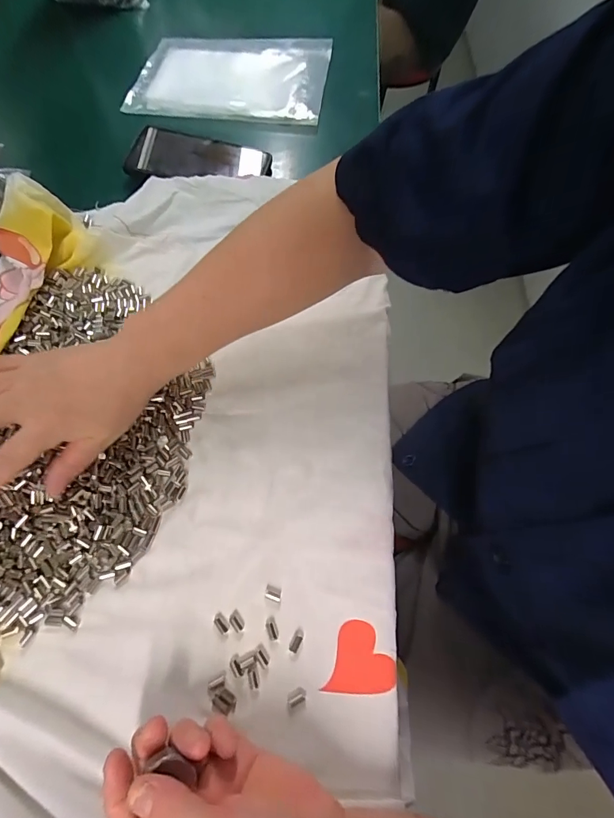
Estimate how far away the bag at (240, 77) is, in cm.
55.8
